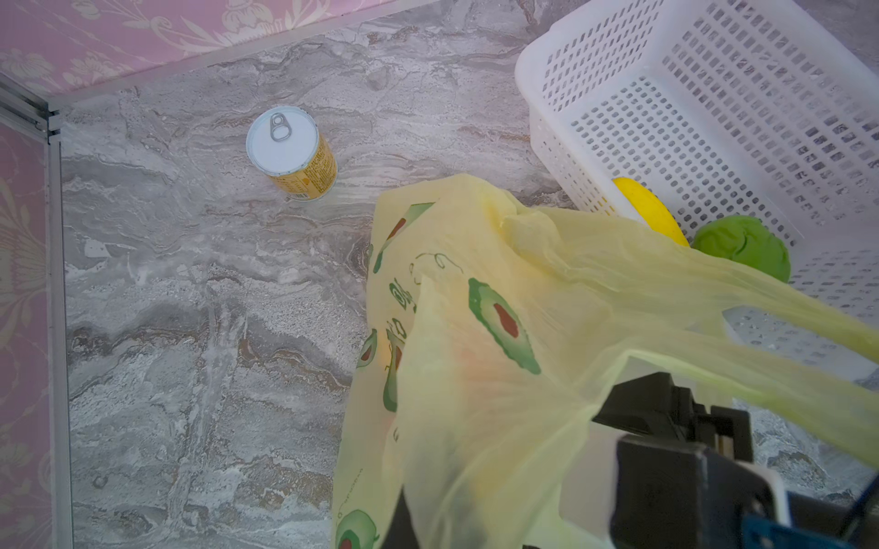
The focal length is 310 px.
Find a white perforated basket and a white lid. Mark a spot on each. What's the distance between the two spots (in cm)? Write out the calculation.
White perforated basket: at (718, 101), depth: about 36.2 cm
White lid: at (282, 157), depth: about 31.7 cm
Gap in the image plane: about 49.7 cm
Depth gap = 36.2 - 31.7 = 4.5 cm
Distance = sqrt(gap in the image plane^2 + depth gap^2) = sqrt(49.7^2 + 4.5^2) = 49.9 cm
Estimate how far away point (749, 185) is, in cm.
36.4
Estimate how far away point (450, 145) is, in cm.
38.4
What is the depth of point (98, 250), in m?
0.362
